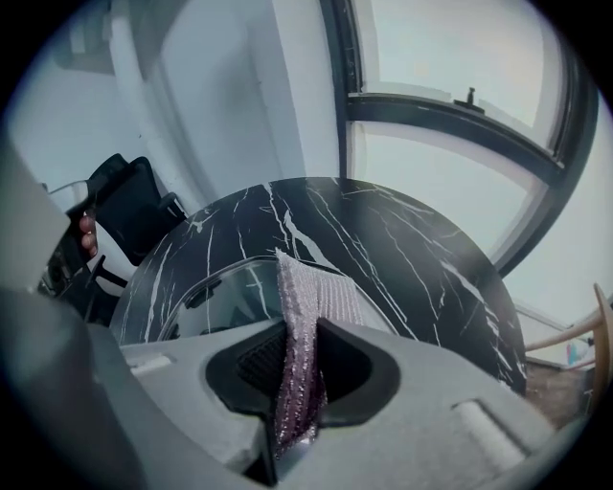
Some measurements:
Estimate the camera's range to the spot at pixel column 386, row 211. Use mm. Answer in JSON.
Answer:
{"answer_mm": 249}
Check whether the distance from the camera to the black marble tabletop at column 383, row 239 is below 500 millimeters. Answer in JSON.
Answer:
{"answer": true}
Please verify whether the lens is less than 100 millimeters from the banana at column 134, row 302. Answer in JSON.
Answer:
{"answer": null}
